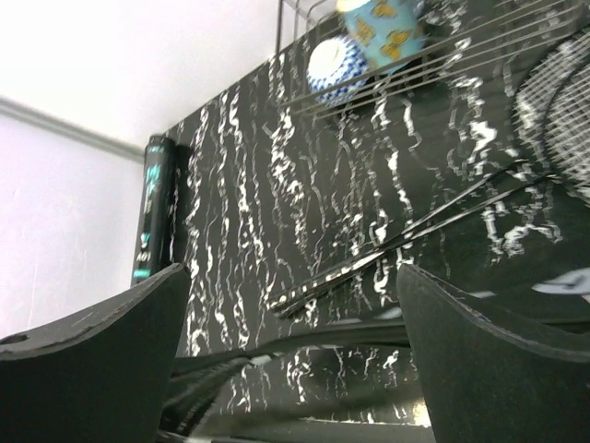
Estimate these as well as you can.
How far should the end effector advance along its axis to be level with the racket at (558,115)?
Answer: 277 millimetres
Find the left/right offset of the racket at (558,115) relative to the tips of the gripper.
Answer: right: 300 millimetres
